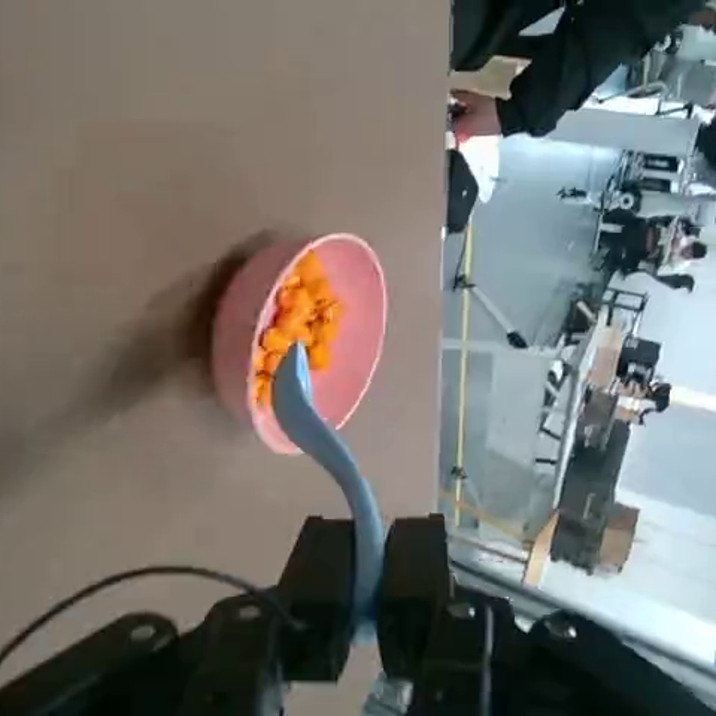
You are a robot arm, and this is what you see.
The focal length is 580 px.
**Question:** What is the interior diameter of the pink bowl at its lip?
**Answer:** about 132 millimetres

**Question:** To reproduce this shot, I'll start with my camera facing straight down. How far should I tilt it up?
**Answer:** about 63°

